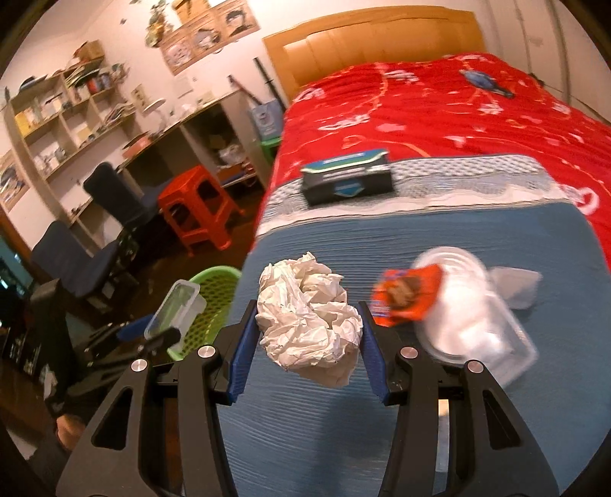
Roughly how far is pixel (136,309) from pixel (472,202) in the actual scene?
Roughly 1.821 meters
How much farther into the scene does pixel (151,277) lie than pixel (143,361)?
Roughly 1.400 meters
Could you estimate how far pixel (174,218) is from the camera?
Roughly 1.303 meters
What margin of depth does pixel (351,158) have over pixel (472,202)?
Roughly 0.109 meters
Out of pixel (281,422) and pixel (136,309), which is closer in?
Pixel (281,422)
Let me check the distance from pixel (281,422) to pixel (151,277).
Roughly 1.708 meters
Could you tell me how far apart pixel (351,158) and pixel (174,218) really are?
Roughly 1.274 meters
